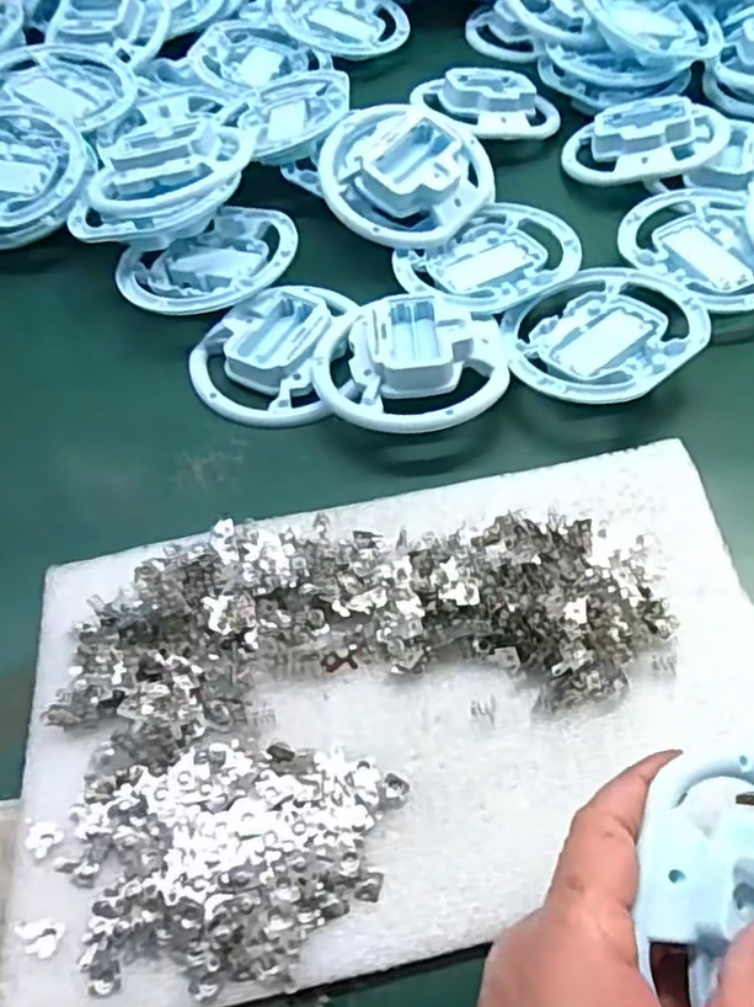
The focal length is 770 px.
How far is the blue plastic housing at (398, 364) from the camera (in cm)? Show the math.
Endpoints: (311, 365), (508, 365)
Physical size ≈ 10.0 cm
Size in pixels = 508 - 311 = 197 px
Depth = focal length * physical size / size in pixels = 770 * 10.0 / 197 = 39.1 cm
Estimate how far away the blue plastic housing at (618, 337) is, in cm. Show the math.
Endpoints: (500, 330), (712, 330)
Physical size ≈ 11.3 cm
Size in pixels = 712 - 500 = 212 px
Depth = focal length * physical size / size in pixels = 770 * 11.3 / 212 = 41.0 cm
